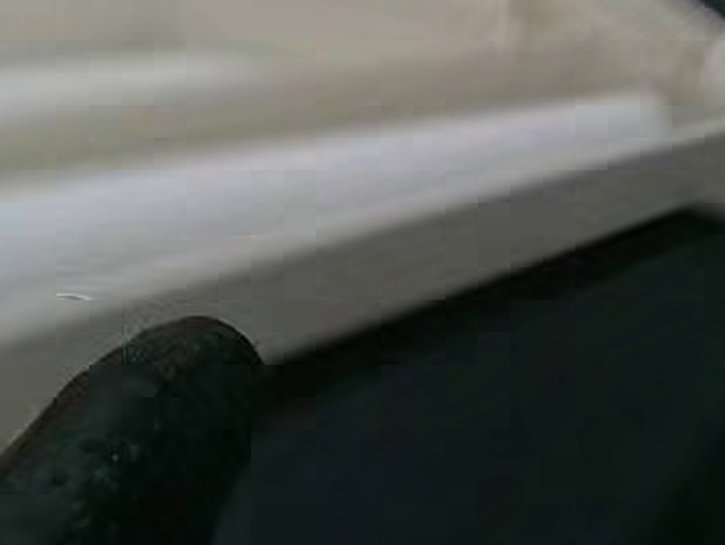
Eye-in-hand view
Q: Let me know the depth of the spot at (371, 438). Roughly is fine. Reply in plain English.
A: The estimated depth of the spot at (371, 438) from the camera is 19 cm.
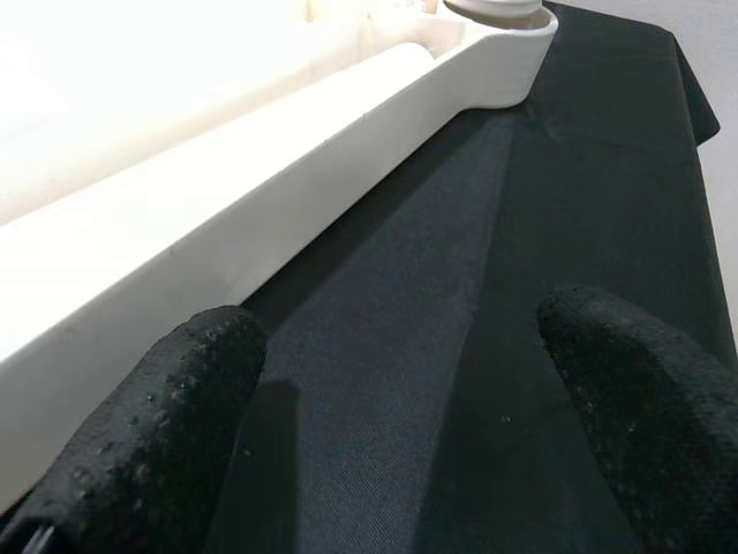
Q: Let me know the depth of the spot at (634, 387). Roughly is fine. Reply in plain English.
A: The estimated depth of the spot at (634, 387) from the camera is 7 cm.
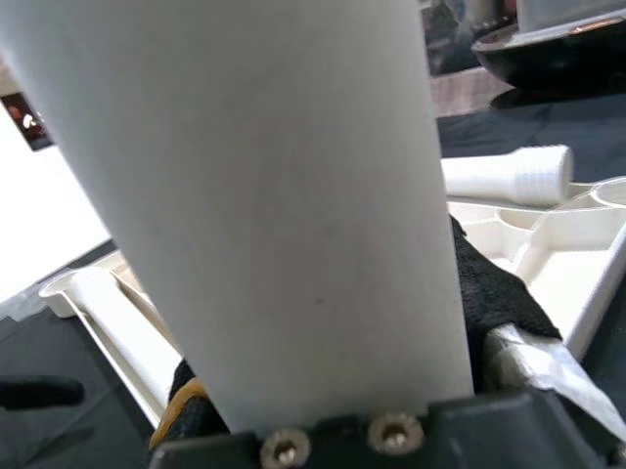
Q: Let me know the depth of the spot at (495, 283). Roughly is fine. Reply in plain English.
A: The estimated depth of the spot at (495, 283) from the camera is 7 cm.
